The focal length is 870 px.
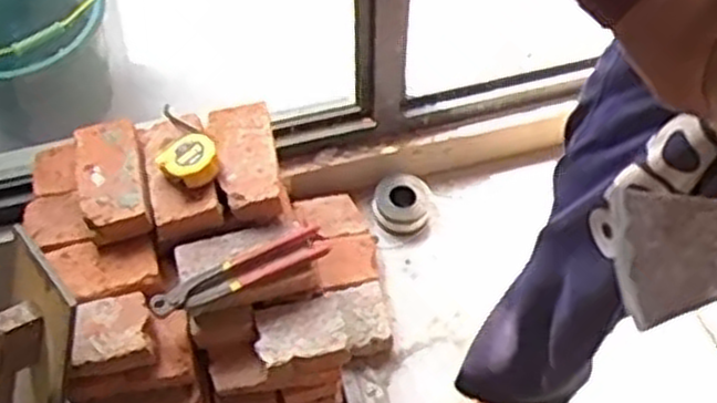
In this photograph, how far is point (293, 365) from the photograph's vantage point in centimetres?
104.1

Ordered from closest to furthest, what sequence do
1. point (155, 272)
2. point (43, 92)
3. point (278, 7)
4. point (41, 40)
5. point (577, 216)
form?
point (577, 216)
point (155, 272)
point (41, 40)
point (43, 92)
point (278, 7)

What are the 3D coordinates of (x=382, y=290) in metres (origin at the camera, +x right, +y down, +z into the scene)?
(0.033, 0.125, 1.223)

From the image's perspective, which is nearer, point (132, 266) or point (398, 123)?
point (132, 266)

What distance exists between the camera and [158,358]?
1008 millimetres

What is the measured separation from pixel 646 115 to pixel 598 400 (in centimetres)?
67.2

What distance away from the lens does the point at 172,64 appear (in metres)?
1.701

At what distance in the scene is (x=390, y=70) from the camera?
1202mm

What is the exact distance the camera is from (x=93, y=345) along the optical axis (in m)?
0.980

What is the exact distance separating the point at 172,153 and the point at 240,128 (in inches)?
4.12

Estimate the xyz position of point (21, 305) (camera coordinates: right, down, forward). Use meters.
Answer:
(-0.372, 0.114, 0.947)

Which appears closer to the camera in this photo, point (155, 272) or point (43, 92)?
point (155, 272)

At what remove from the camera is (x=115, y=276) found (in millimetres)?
1029

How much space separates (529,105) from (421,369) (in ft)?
1.481

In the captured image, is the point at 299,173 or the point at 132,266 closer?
the point at 132,266

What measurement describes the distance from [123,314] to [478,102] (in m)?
0.640

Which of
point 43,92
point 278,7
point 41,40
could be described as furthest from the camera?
point 278,7

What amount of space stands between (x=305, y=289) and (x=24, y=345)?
13.22 inches

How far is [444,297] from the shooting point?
1251 millimetres

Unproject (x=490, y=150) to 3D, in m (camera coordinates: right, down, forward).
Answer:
(0.206, -0.080, 1.370)

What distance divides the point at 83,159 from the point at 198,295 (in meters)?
0.227

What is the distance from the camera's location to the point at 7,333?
932mm

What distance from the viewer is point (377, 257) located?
4.139 feet
